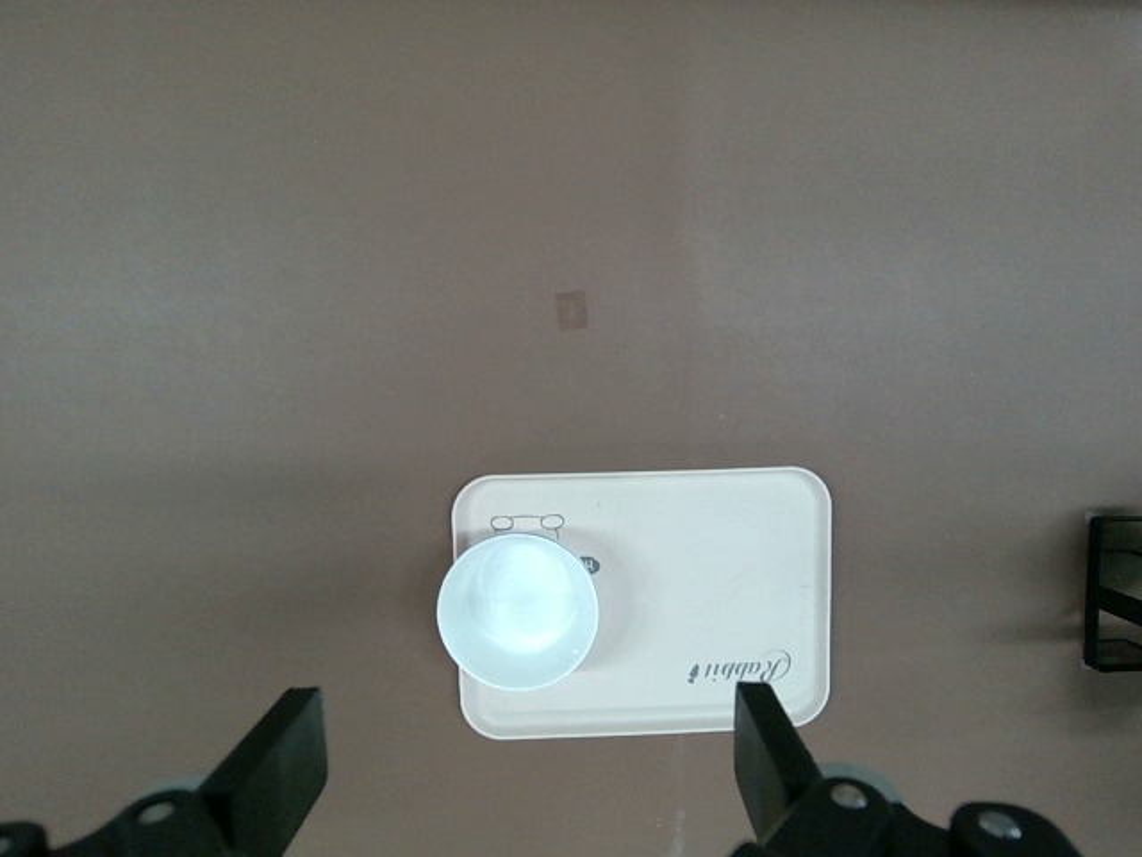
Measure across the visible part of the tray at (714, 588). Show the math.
Physical size ~ 21.8 cm
Edge pixels: (640, 473), (647, 732)
Size in the image = sqrt((647 - 640)**2 + (732 - 473)**2) = 259 px
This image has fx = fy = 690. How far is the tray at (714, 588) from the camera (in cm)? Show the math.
Depth = focal length * physical size / size in the image = 690 * 21.8 / 259 = 58.1 cm
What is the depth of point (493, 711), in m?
0.574
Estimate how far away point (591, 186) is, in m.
0.542
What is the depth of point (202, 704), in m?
0.569
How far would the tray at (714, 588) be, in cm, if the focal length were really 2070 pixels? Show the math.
Depth = focal length * physical size / size in the image = 2070 * 21.8 / 259 = 174.2 cm
